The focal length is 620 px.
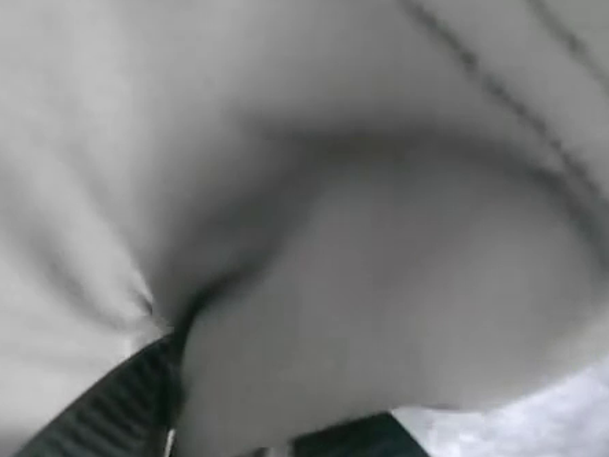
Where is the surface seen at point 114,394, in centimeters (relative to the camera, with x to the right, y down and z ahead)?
(-3.3, 2.9, 10.6)

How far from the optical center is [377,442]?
0.099 meters

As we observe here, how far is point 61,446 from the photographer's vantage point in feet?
0.297

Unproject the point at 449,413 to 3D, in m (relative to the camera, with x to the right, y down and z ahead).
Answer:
(0.031, 0.040, 0.133)

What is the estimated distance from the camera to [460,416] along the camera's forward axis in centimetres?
13.5

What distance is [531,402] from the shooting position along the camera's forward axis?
13.3cm

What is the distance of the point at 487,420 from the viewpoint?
0.139m

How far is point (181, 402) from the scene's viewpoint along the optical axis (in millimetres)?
114

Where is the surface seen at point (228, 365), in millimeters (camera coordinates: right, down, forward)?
(-15, 27, 121)

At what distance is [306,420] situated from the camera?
0.106 metres

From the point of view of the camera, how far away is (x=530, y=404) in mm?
133

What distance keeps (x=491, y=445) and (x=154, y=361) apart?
0.083 metres

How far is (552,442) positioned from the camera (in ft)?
0.482
